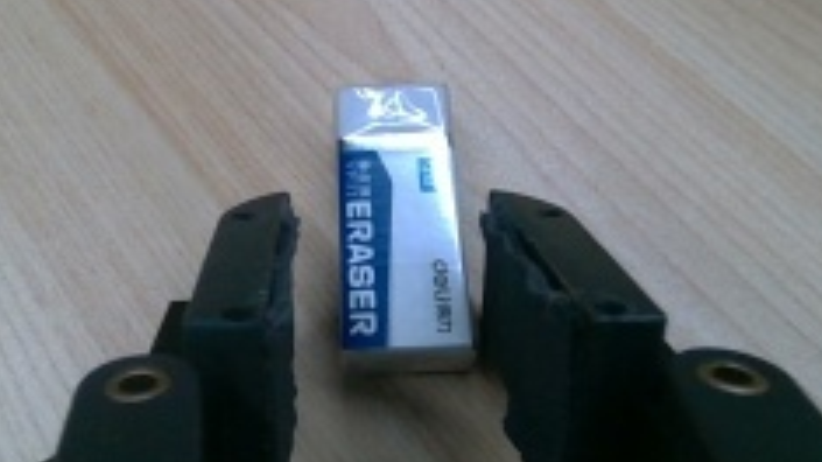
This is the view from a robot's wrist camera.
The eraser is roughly 0.6 inches across.
